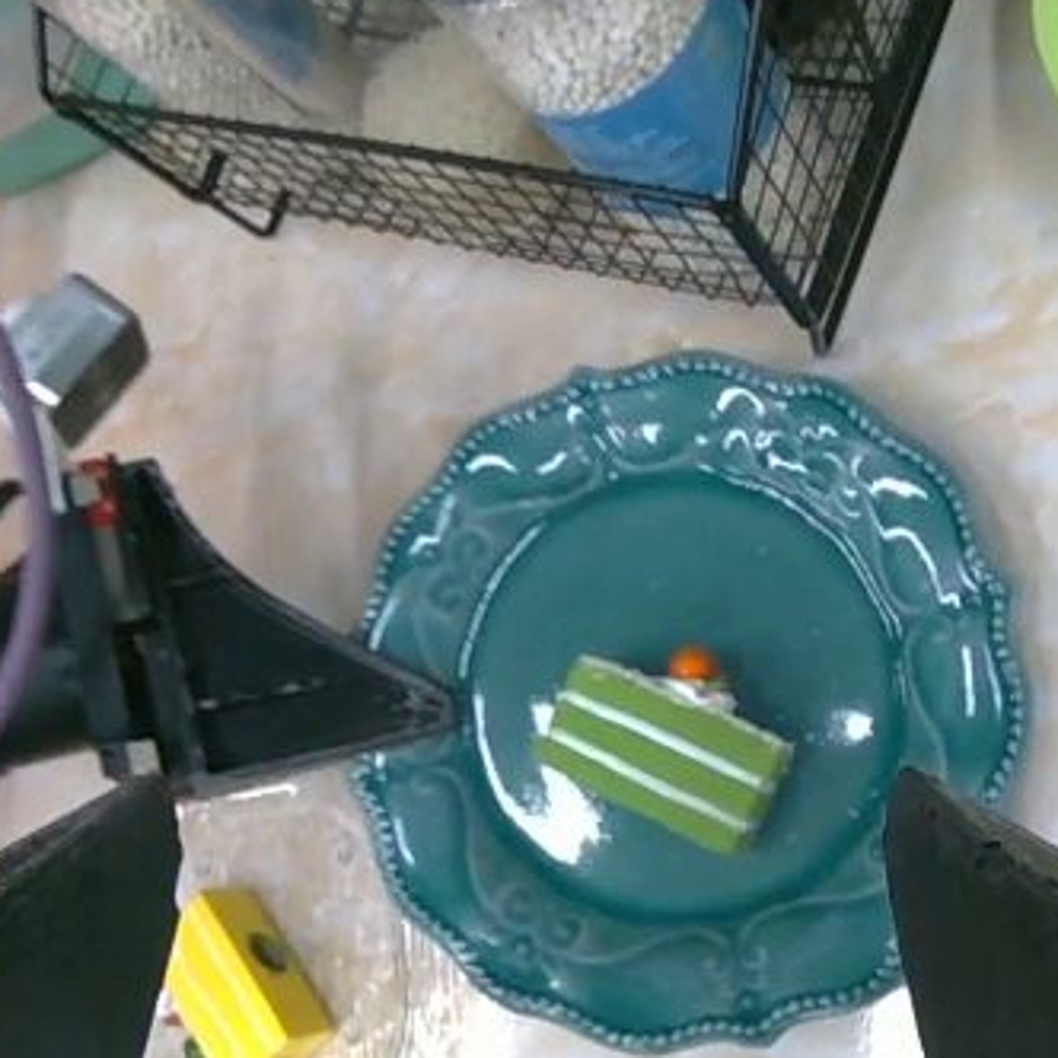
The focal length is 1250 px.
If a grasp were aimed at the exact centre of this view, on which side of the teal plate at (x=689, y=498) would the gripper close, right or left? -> left
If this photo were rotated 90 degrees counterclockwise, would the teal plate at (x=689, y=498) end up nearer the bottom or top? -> top
